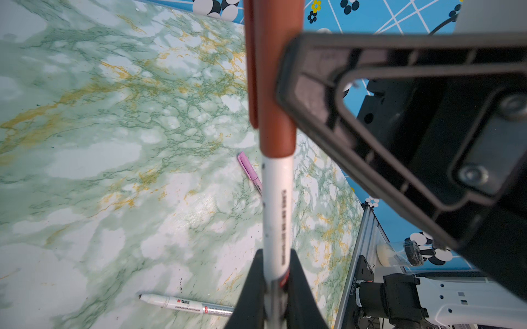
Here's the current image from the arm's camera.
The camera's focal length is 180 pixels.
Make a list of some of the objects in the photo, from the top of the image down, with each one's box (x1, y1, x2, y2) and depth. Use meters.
- pink pen: [237, 152, 262, 195]; 0.357 m
- white marker: [262, 155, 294, 329]; 0.060 m
- white marker: [139, 294, 234, 317]; 0.214 m

